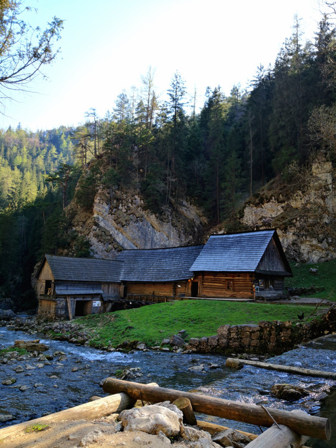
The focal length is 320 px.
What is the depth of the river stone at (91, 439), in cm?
451.2
